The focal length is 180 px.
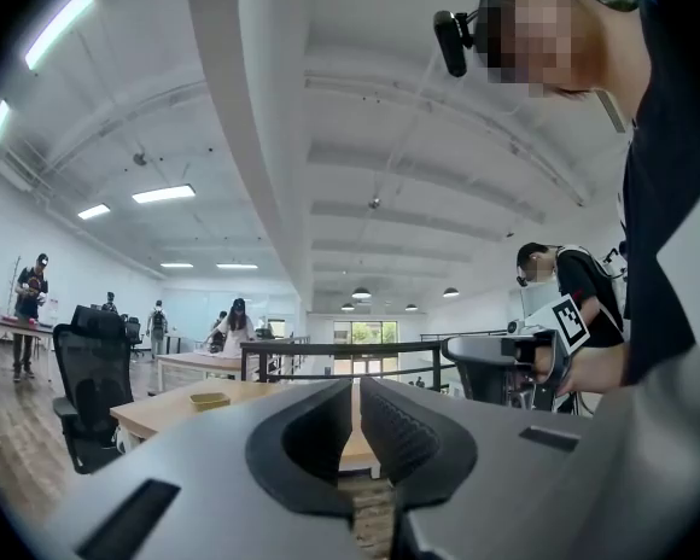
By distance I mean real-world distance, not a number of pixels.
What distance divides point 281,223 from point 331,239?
3.39m

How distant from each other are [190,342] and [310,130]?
6504mm

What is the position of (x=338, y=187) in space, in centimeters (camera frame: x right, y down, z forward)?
(-23.3, -184.3, 343.3)

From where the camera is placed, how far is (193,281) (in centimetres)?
525.0

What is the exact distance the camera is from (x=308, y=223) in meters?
4.38

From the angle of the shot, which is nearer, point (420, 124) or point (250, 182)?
point (250, 182)

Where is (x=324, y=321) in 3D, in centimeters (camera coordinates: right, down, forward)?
(-101.8, 162.6, 697.8)

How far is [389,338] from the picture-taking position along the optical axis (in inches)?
286.86

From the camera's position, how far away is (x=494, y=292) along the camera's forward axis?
522.6 cm

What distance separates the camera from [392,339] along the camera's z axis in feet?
23.90

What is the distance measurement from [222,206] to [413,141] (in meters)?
4.05

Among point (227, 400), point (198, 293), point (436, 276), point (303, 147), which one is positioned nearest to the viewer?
point (227, 400)

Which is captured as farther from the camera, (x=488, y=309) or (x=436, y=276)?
(x=436, y=276)

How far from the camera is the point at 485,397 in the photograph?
150 millimetres

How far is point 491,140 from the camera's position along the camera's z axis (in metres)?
2.04

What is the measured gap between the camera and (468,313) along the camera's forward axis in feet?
19.25

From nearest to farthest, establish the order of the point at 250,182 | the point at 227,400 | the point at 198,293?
the point at 227,400 → the point at 250,182 → the point at 198,293

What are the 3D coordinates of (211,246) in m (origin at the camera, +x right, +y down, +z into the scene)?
(-4.269, -1.060, 4.878)

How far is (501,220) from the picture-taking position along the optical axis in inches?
159.49

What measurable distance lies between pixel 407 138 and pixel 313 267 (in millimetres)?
4801

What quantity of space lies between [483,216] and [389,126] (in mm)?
3562

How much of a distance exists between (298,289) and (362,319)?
11.396 ft

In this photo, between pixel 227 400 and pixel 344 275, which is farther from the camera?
pixel 344 275
